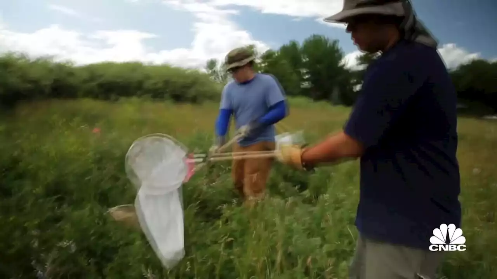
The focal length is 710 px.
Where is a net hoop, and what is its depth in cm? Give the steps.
Location: (143, 148)
Edges: (125, 171), (173, 137)
Apparent span = sqrt((173 - 125)^2 + (171 - 137)^2) = 59 px
Physical span: about 29.2 cm
Distance from the camera = focal length * physical span / apparent span = 710 * 29.2 / 59 = 351.4 cm
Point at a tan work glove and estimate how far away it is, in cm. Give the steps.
Location: (291, 155)
Edges: (279, 148), (304, 167)
Apparent span = sqrt((304 - 279)^2 + (167 - 148)^2) = 31 px
Physical span: about 13.2 cm
Distance from the camera = focal length * physical span / apparent span = 710 * 13.2 / 31 = 302.3 cm
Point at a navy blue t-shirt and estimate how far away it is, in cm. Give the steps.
Location: (407, 146)
Edges: (407, 42), (407, 245)
Apparent span = 245 - 42 = 203 px
Physical span: about 78.6 cm
Distance from the camera = focal length * physical span / apparent span = 710 * 78.6 / 203 = 274.9 cm
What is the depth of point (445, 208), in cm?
283.1
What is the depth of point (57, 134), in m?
3.503
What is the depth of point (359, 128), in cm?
269.5
